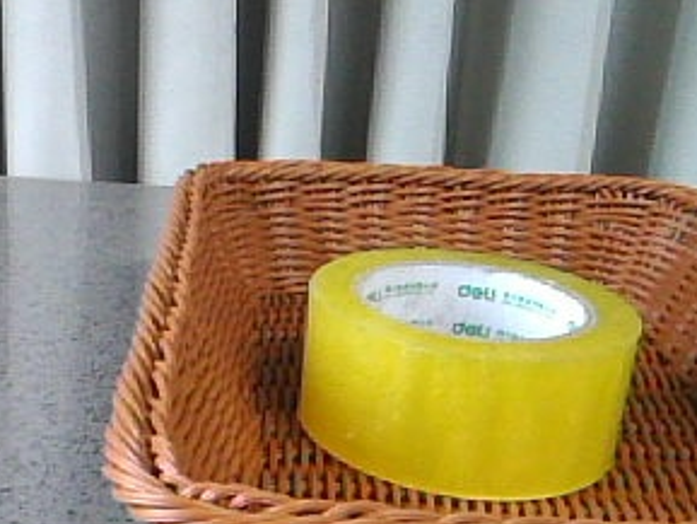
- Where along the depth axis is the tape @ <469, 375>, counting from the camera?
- Approximately 35.5 centimetres
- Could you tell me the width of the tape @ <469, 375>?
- Approximately 10.4 centimetres
